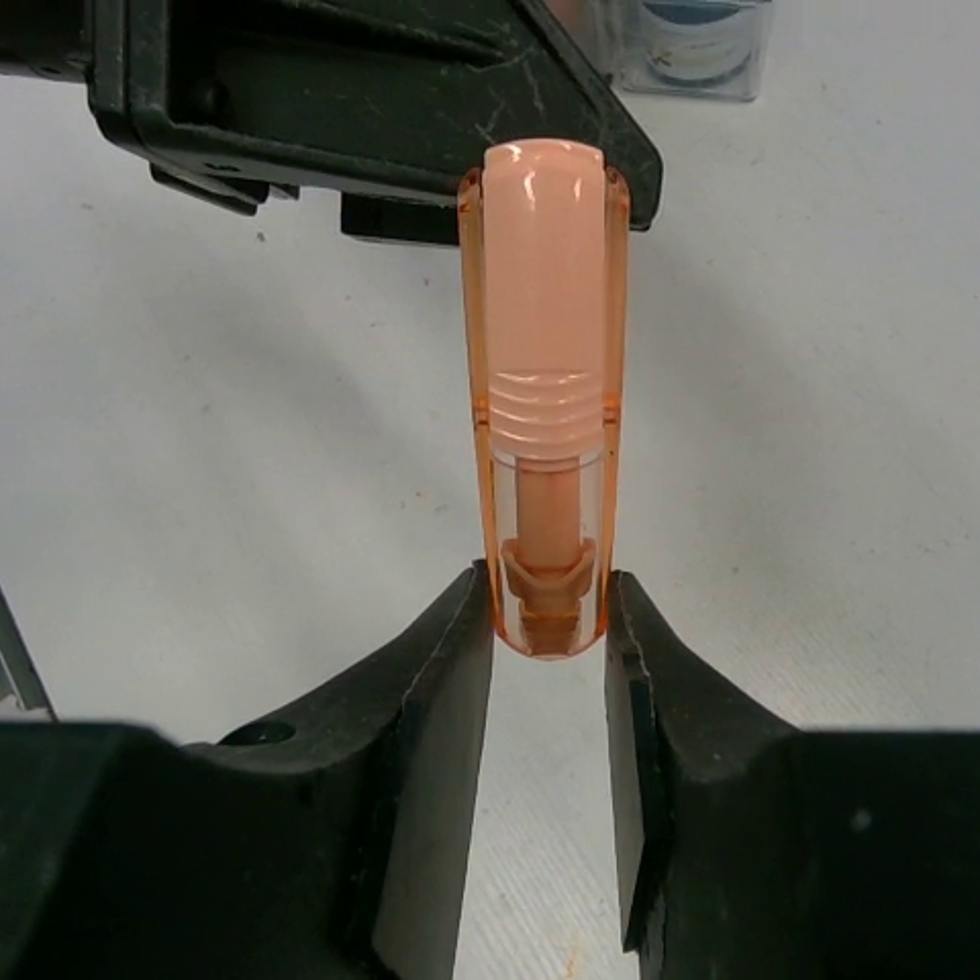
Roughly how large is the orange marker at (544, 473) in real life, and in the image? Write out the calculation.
Real size: about 8.6 cm
Edges: (544, 139), (544, 658)
Size in pixels = 658 - 139 = 519 px
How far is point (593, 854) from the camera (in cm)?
32.3
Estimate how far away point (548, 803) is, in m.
0.331
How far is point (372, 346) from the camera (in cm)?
41.2
